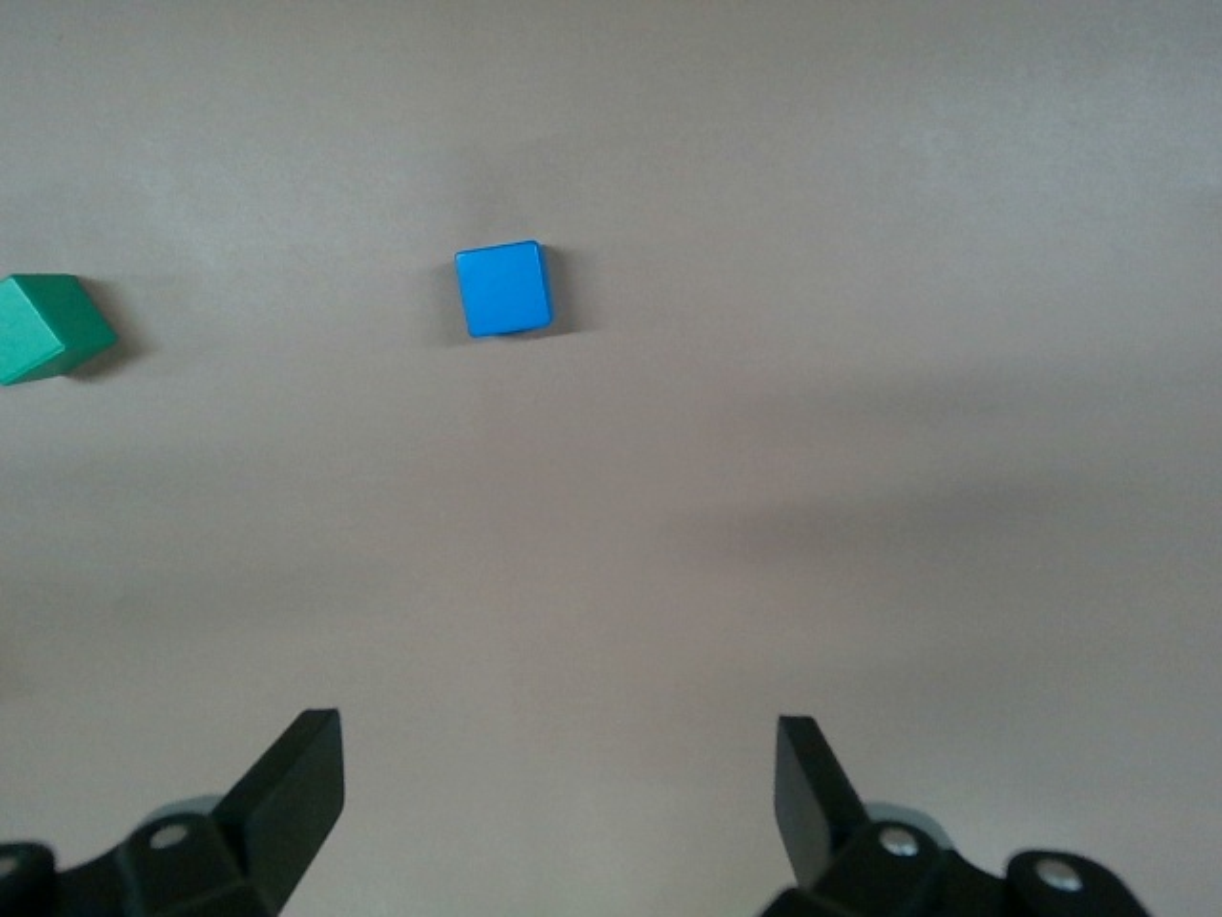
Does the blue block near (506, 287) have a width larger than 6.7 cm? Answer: no
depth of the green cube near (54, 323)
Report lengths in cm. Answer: 42.7
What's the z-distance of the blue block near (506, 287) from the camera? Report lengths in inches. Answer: 16.9
